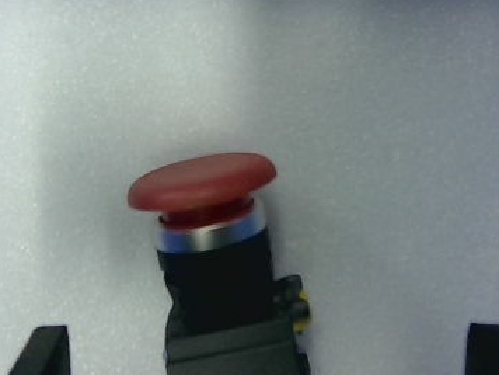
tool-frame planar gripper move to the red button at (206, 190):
left 1.6 centimetres, up 3.8 centimetres
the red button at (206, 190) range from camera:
15.2 centimetres
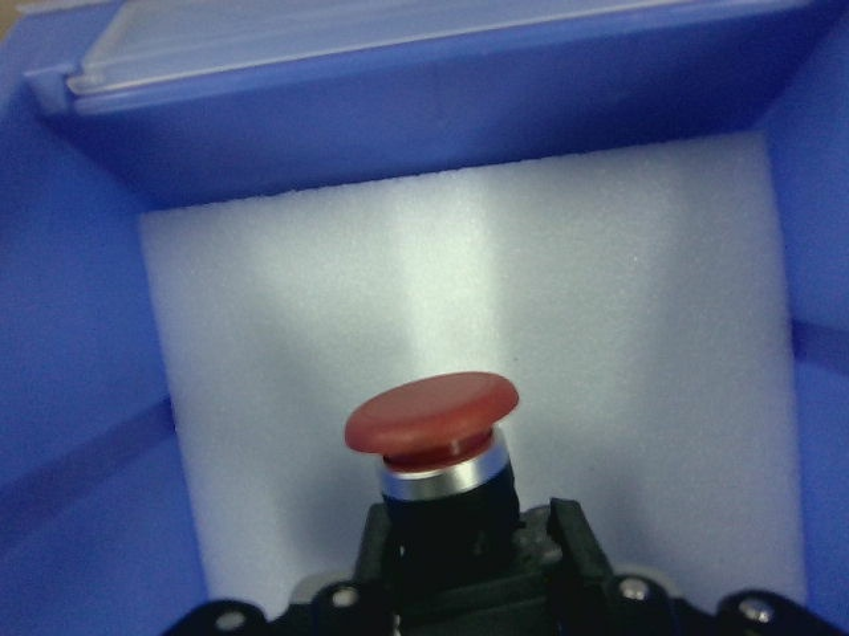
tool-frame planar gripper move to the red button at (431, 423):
left 1.1 centimetres, up 3.8 centimetres
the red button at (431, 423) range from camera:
13.3 centimetres
